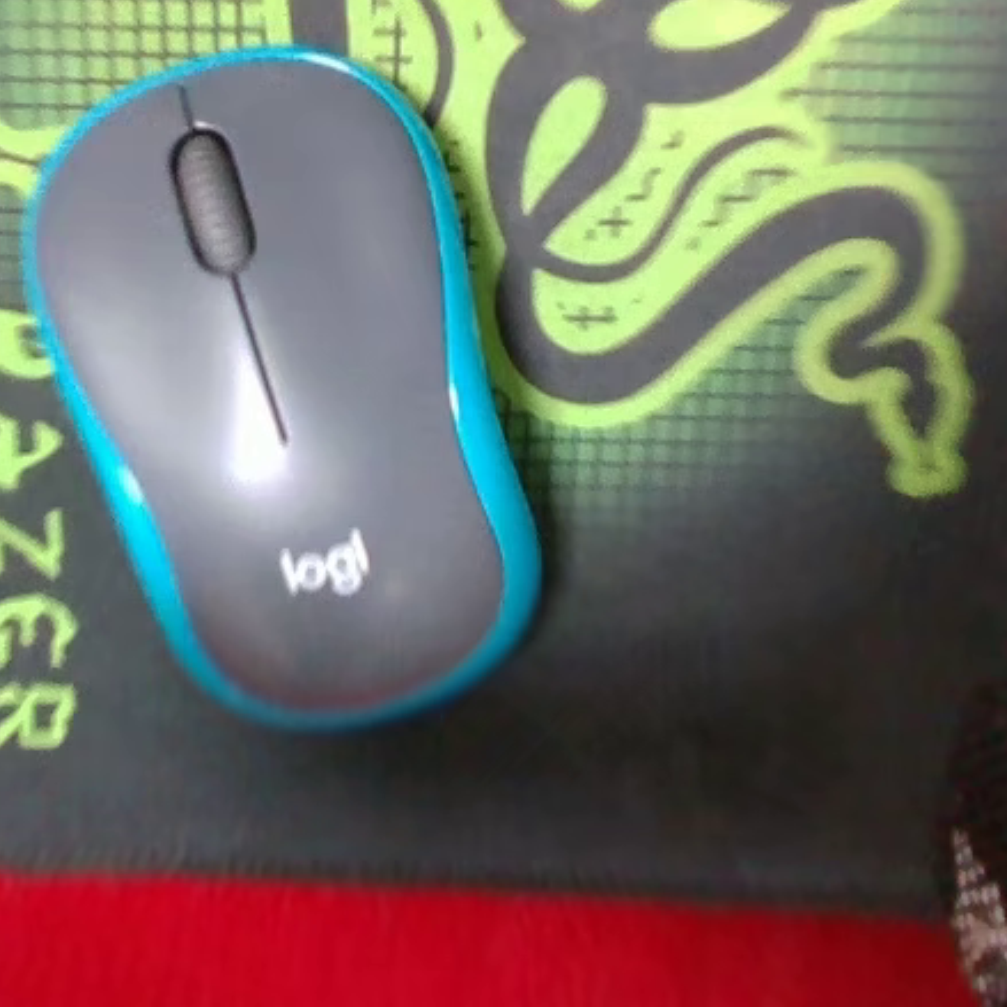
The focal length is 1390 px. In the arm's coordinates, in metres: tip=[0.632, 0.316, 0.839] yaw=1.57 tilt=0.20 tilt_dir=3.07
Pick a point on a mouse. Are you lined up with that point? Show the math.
Mouse: pixel (251, 283)
Spot straight below the gripper: (325, 606)
Gap right in the picture ≈ -0.009 m
Gap up in the picture ≈ 0.042 m
Picture right, in the arm's axes = (cos(yaw), sin(yaw)) = (cos(1.57), sin(1.57)) = (0.001, 1.000)
Picture up, in the arm's axes = (-sin(yaw), cos(yaw)) = (-1.000, 0.001)
Move = gap right × picture right + gap up × picture up = -0.009 × (0.001, 1.000) + 0.042 × (-1.000, 0.001) = (-0.042, -0.009) m
Target = tip + move = (0.632, 0.316) + (-0.042, -0.009) = (0.590, 0.307) m
Distance to move = √((-0.042)² + (-0.009)²) = 0.043 m
Lined up (within 0.02 m)? 0.043 ≥ 0.02, so no
